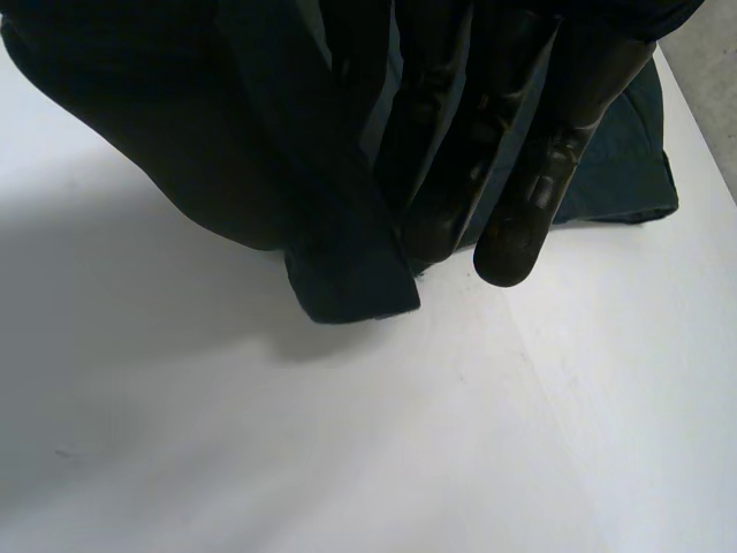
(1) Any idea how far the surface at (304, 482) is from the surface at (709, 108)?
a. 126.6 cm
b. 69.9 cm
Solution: b
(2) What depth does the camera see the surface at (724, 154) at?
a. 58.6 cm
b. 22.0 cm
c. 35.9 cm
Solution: a
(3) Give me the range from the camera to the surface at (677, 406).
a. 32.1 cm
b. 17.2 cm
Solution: a
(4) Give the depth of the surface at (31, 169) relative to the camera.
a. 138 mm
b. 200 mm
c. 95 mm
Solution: a
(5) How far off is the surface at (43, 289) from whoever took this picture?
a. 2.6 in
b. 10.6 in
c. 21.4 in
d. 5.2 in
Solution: d
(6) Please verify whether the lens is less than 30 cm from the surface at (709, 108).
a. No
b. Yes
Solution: a
